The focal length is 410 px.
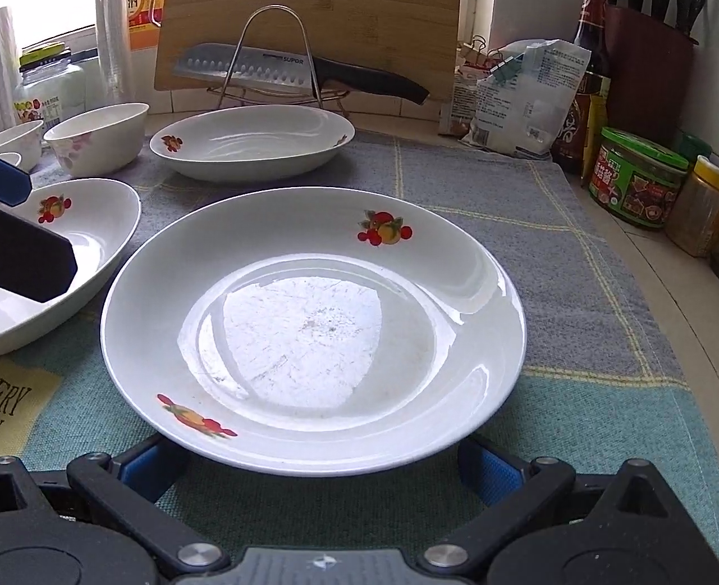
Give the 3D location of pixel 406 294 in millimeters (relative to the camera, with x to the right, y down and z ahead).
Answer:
(24, 1, 215)

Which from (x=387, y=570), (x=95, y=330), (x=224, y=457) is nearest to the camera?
(x=387, y=570)

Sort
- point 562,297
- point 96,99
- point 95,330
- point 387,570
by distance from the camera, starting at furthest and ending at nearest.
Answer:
point 96,99 > point 562,297 > point 95,330 > point 387,570

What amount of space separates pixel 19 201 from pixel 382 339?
192mm

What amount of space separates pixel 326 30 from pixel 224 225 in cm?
32.4

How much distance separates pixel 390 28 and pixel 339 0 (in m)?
0.07

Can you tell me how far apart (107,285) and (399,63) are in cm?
38.0

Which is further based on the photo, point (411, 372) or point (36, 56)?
point (36, 56)

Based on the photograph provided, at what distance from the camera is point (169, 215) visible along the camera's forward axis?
28.1 centimetres

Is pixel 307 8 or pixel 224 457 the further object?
pixel 307 8

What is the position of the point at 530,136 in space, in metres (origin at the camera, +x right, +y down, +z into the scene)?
(0.192, -0.177, 0.418)

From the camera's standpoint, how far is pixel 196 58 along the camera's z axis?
0.42 meters

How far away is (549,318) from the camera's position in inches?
8.72

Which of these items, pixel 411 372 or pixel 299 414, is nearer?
pixel 299 414

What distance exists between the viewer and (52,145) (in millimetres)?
296

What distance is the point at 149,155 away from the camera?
1.249 ft

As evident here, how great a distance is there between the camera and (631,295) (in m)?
0.25

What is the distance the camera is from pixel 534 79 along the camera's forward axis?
398mm

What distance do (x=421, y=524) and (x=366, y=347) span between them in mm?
82

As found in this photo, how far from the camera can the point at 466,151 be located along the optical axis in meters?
0.44

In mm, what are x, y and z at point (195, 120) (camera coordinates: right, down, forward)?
(-165, -182, 383)

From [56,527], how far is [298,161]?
28.7 centimetres

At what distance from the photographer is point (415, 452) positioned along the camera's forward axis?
114 mm
